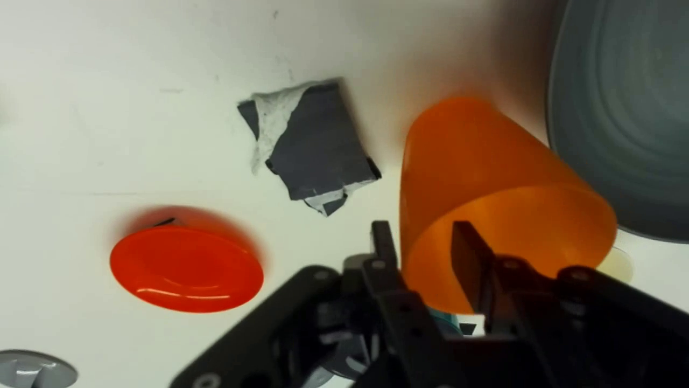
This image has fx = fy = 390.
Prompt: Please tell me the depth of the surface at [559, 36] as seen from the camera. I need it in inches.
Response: 5.9in

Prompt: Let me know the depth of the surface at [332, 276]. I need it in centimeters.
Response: 11.9cm

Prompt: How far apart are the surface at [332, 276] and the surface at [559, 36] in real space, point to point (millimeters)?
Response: 124mm

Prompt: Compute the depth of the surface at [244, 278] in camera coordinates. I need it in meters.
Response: 0.270m

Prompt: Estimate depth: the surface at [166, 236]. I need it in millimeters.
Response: 237mm

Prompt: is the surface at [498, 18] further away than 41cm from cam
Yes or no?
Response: no

